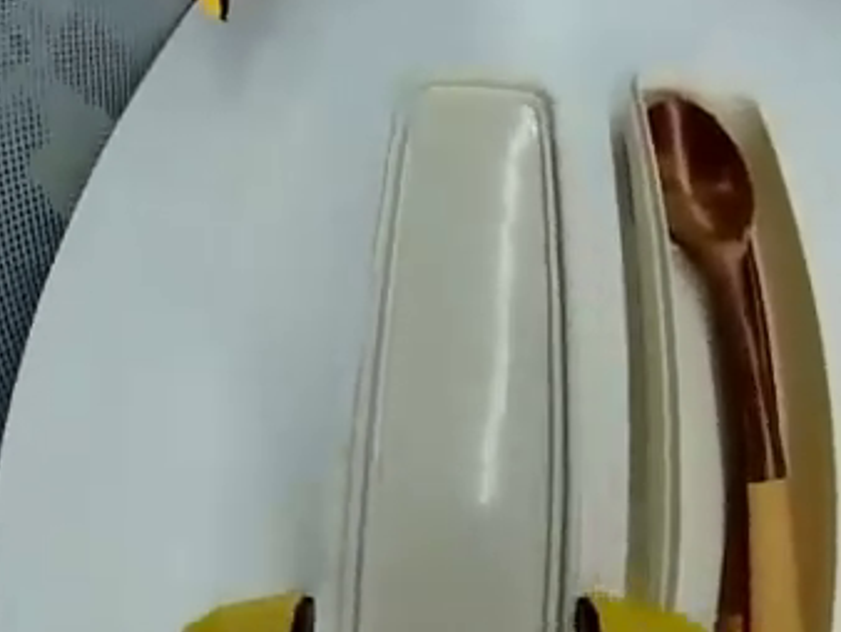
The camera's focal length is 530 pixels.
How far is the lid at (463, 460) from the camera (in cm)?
13.8
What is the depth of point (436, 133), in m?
0.169
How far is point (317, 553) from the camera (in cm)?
12.6
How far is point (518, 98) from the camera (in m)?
0.175
